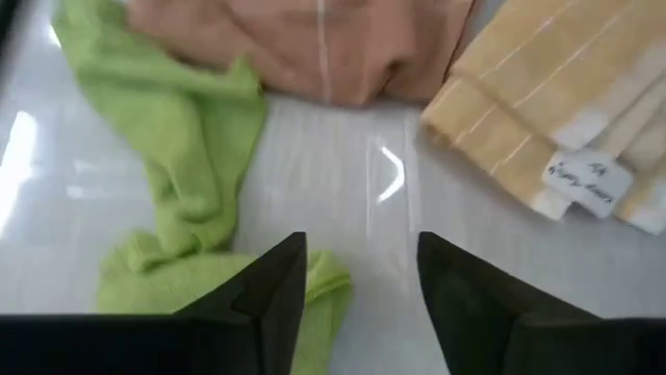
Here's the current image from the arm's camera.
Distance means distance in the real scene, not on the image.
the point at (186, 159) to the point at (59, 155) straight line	14cm
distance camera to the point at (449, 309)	8cm
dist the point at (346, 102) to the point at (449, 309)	20cm
